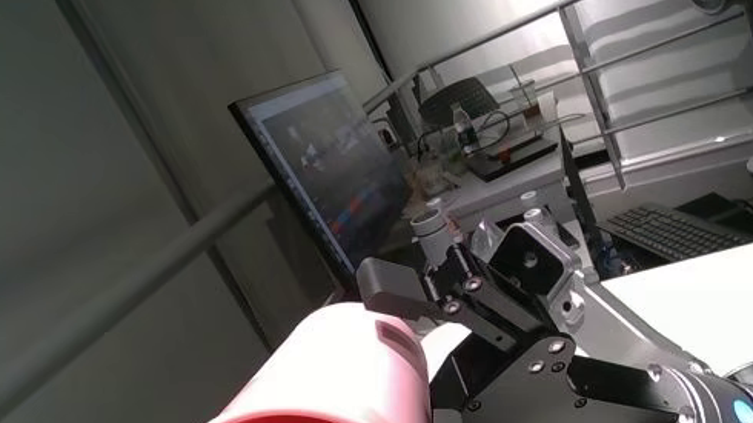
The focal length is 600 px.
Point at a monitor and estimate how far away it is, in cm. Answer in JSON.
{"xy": [323, 151], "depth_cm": 118.6}
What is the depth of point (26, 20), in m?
1.129
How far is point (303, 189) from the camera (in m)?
1.027
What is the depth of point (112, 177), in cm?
119.2
